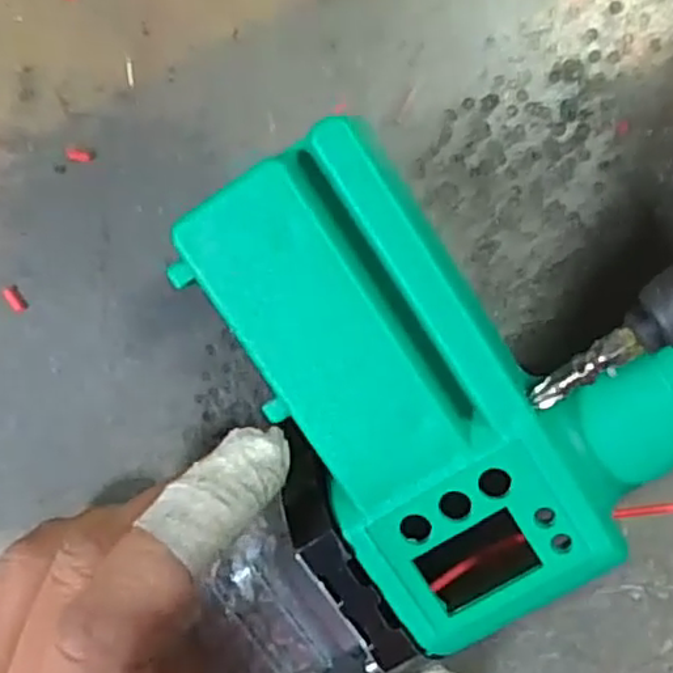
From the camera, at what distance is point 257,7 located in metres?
0.21

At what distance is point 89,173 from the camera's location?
0.21 metres

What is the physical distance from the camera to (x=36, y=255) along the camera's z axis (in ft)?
0.71

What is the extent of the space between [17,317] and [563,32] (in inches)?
6.22

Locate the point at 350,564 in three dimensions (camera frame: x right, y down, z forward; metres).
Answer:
(0.004, 0.049, 0.168)

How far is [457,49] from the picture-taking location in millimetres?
207

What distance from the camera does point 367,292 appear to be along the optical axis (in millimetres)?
161

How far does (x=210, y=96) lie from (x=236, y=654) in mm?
138

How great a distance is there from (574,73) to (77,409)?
0.509 feet

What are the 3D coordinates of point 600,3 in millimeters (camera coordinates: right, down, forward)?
(69, -85, 205)

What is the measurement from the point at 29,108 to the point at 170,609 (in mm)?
133

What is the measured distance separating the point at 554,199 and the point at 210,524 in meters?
0.12

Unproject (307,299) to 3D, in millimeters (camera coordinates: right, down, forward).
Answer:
(-5, -7, 162)

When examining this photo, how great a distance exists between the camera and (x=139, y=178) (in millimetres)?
213

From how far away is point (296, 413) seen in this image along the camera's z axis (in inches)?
6.52

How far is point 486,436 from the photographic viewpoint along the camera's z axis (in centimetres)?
16.1

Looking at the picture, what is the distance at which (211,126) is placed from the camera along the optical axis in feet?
0.69
